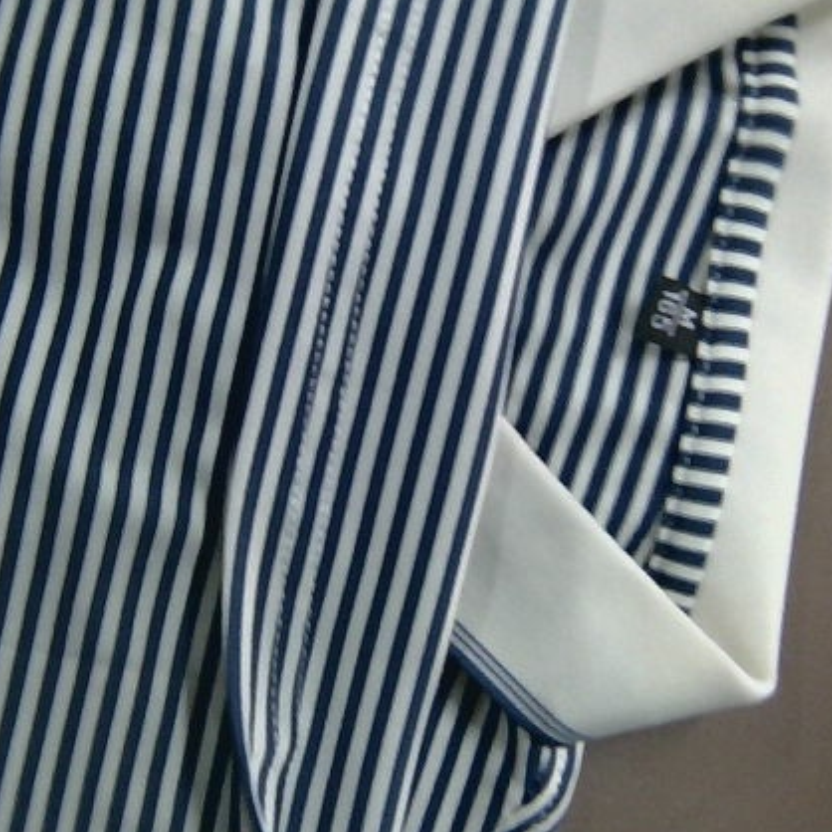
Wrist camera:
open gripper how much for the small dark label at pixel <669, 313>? 1.3 centimetres
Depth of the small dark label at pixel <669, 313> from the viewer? 19.3 centimetres
